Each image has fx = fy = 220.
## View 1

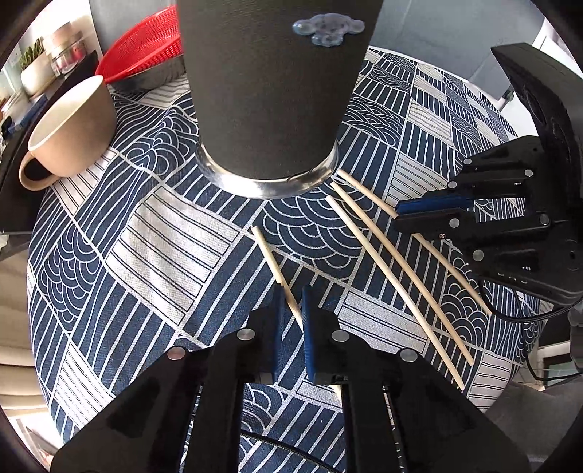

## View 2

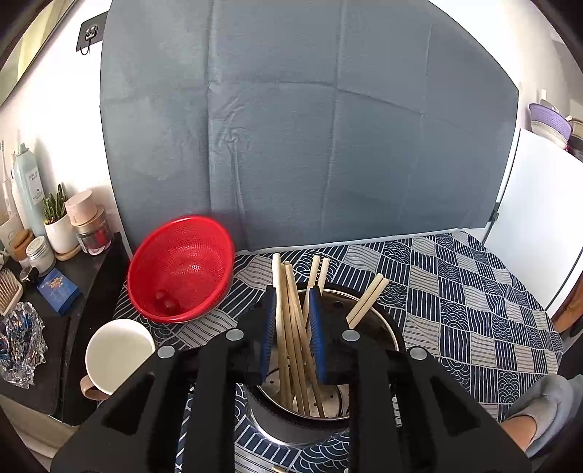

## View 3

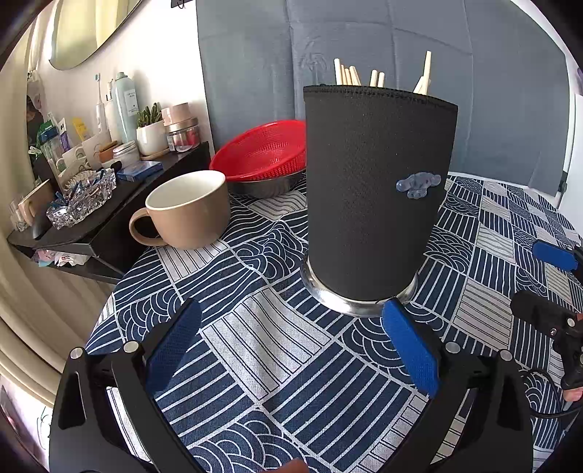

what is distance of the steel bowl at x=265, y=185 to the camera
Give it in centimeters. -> 30.7 centimetres.
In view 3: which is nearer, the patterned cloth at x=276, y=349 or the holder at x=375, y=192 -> The holder.
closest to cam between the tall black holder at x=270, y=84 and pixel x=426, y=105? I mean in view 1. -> The tall black holder at x=270, y=84.
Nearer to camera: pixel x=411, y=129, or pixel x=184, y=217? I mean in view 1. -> Pixel x=184, y=217.
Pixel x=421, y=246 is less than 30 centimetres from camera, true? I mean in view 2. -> No.
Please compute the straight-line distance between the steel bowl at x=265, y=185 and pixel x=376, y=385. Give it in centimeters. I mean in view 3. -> 27.1 centimetres.
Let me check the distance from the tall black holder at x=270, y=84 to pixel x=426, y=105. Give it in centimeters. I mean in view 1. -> 30.6 centimetres.
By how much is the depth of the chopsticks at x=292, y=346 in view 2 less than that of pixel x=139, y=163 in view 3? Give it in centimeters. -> 22.4 centimetres.
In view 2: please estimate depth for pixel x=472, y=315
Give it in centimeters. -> 32.5 centimetres.
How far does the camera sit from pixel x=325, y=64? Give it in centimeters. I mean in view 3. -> 32.0 centimetres.
